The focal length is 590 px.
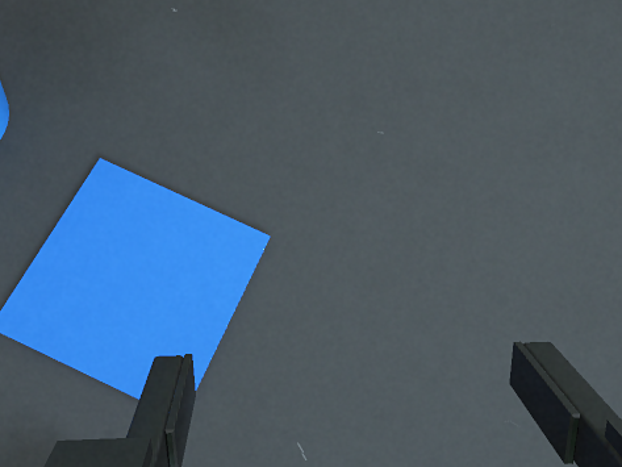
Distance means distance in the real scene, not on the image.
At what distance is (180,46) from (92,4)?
50 mm

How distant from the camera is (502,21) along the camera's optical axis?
0.324m

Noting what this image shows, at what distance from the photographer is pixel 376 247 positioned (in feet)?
0.872

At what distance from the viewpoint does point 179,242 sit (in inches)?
9.81

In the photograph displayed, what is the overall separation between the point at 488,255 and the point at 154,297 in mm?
150

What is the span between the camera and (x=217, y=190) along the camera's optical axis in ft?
0.862

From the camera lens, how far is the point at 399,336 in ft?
0.831

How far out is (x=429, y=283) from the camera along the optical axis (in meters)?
0.264

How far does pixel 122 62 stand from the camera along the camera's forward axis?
0.910 feet

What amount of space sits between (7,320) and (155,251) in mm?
63

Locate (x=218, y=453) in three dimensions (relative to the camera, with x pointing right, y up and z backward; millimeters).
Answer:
(-35, -84, -226)

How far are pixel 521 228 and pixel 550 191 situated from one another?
0.027 meters

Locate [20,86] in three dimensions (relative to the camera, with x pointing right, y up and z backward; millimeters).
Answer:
(-135, 68, -264)

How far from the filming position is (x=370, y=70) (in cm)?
29.9
